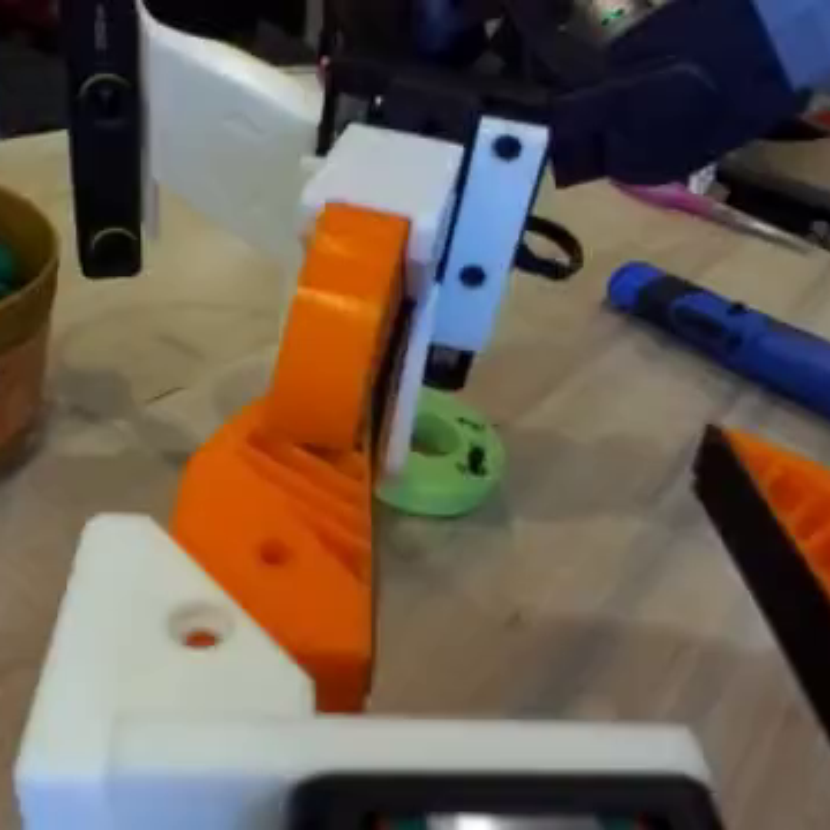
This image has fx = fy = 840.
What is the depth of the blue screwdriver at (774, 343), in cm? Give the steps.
Actual size ≈ 4.5 cm
Edges: (756, 380), (785, 323)
Size in the image = √((785 − 756)² + (380 − 323)²) = 64 px
Distance from the camera = focal length × actual size / size in the image = 840 × 4.5 / 64 = 59.1 cm
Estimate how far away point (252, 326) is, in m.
0.526
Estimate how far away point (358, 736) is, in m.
0.084
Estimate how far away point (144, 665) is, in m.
0.097
